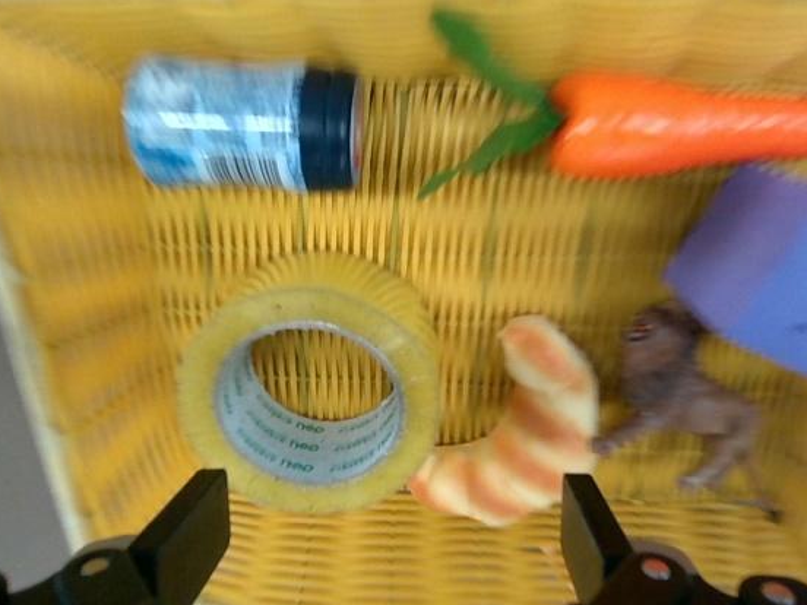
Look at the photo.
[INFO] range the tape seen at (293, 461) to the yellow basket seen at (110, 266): 0.122 m
